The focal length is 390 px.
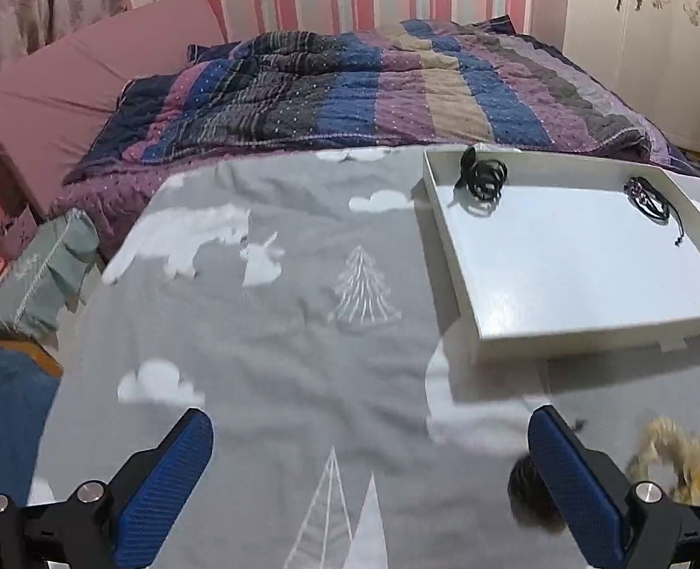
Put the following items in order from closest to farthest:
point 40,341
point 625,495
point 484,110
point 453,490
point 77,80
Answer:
1. point 625,495
2. point 453,490
3. point 40,341
4. point 484,110
5. point 77,80

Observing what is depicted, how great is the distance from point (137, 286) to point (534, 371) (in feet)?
1.128

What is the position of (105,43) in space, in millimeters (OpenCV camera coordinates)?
(-1115, -1104, 1229)

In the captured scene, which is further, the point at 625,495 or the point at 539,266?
the point at 539,266

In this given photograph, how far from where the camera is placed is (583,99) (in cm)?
113.1

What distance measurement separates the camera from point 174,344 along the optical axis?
0.909ft

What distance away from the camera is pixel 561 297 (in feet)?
0.922

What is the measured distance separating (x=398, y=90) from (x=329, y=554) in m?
1.297

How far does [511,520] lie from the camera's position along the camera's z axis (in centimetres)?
17.6

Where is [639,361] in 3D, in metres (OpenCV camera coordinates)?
(0.223, 0.057, 0.233)

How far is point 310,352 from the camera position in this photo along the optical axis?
0.266 metres

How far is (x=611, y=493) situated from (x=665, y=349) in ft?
0.887

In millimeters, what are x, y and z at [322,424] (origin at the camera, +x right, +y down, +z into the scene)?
(-17, 87, 229)

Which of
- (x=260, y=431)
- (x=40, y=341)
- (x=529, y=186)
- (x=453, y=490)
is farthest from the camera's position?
(x=40, y=341)

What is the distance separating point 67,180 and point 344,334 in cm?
135.1

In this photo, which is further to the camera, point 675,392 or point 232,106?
point 232,106

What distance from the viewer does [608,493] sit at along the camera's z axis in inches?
2.32

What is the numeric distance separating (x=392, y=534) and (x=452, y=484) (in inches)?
1.81

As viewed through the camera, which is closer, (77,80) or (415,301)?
(415,301)

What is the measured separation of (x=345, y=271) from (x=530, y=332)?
0.514ft

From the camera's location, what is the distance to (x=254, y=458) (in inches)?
8.47

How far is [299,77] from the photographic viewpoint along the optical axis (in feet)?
4.523

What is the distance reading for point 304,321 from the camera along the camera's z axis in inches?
11.26
